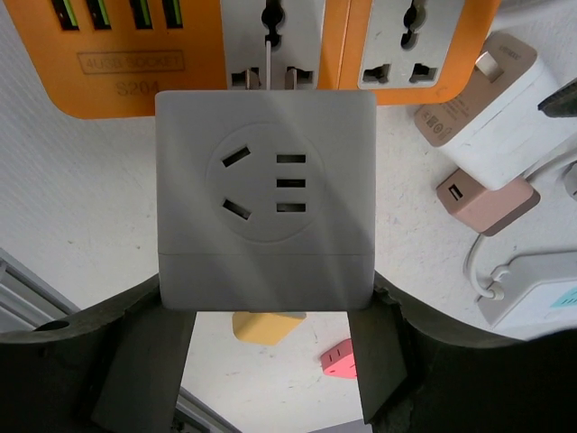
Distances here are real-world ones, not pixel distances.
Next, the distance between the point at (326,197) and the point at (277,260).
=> ~0.8in
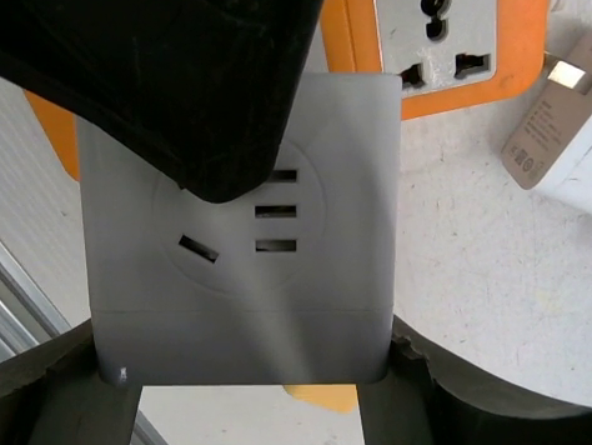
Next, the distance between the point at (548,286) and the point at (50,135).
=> ~9.0in
